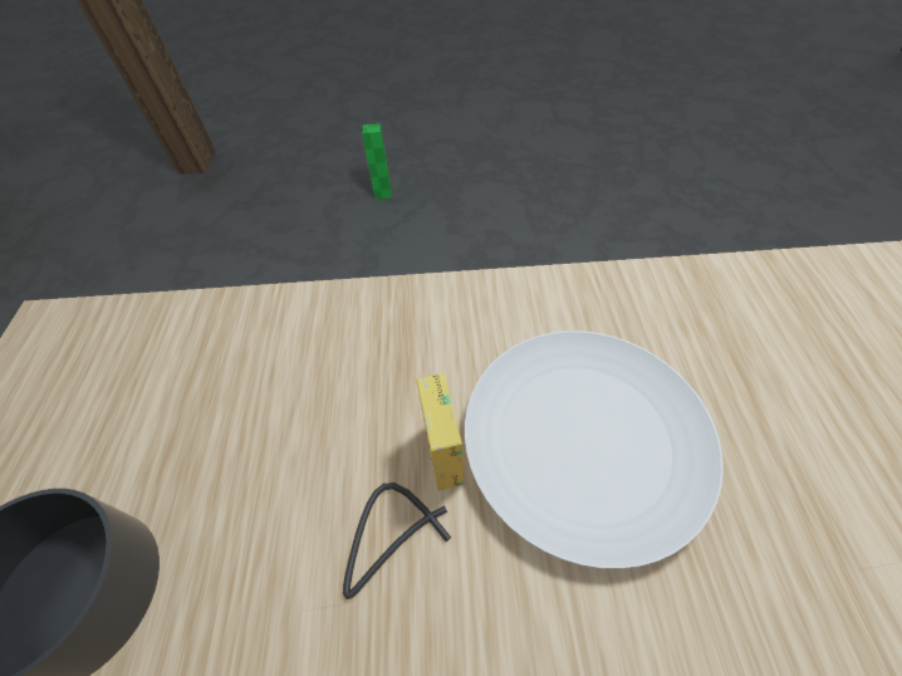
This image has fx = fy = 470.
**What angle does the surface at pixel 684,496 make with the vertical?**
Approximately 67°.

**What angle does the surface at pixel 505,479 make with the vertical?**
Approximately 68°.

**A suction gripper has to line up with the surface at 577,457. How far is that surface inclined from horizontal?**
Approximately 0°.

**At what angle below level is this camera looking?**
Approximately 54°.

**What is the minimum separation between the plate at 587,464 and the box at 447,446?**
Approximately 6 millimetres.

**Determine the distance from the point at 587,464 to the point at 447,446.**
Approximately 122 millimetres.

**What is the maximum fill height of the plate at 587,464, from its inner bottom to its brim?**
Approximately 14 millimetres.

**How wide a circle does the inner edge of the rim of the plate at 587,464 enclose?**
Approximately 180 millimetres.

